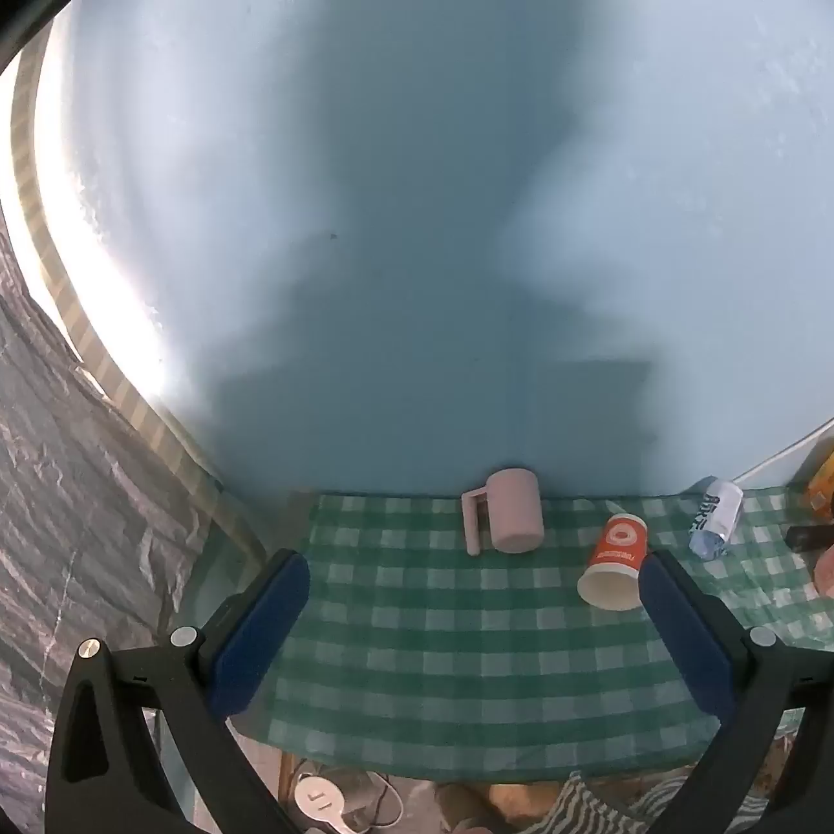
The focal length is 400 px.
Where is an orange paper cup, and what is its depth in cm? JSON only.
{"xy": [609, 585], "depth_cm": 44.2}
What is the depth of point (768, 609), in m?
0.419
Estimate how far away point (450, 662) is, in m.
0.420
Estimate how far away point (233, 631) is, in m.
0.067
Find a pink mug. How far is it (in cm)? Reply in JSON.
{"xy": [512, 491], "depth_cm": 51.6}
